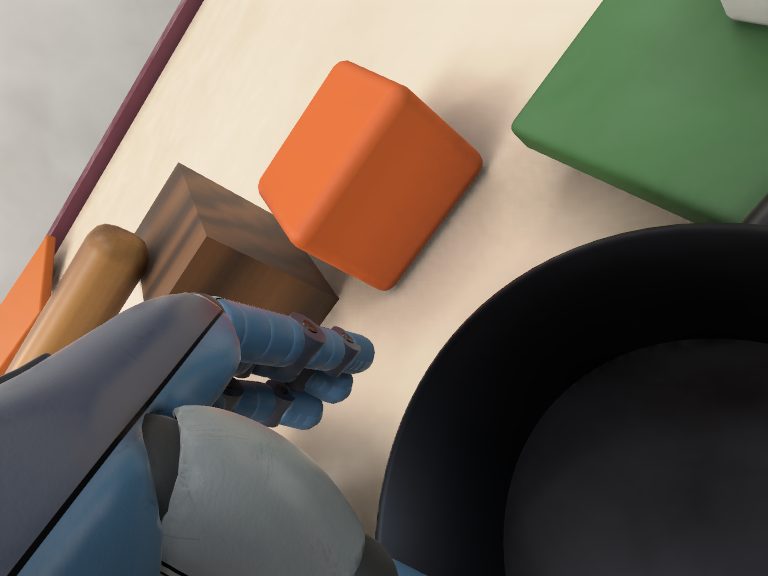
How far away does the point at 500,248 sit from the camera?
0.804 ft

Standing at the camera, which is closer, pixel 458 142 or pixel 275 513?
pixel 275 513

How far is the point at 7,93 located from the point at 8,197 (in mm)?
394

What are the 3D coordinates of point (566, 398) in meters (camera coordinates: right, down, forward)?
(0.066, 0.040, 0.190)

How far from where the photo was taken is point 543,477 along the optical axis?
0.185m

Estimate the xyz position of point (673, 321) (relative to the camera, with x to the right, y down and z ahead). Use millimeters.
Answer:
(90, 10, 163)

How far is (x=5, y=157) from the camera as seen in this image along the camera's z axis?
1959 mm

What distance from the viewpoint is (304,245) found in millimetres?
248

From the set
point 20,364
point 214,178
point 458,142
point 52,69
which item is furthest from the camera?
point 52,69

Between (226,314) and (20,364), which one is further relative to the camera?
(20,364)

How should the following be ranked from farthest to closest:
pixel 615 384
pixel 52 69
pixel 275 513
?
pixel 52 69 > pixel 615 384 > pixel 275 513

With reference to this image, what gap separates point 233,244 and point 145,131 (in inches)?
30.93

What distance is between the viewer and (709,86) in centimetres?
16.4

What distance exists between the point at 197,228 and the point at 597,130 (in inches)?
7.87

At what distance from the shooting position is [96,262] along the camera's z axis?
29.3 cm

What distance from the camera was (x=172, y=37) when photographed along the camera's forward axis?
3.357 feet

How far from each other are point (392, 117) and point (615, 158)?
0.098 metres

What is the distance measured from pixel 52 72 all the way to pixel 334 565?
231.5 cm

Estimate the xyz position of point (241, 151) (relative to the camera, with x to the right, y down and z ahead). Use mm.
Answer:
(-148, -142, 545)

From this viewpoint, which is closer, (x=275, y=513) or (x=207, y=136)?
(x=275, y=513)

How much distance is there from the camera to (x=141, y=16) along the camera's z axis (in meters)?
1.919

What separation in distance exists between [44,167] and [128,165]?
141.3 centimetres

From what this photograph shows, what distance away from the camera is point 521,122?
0.712ft
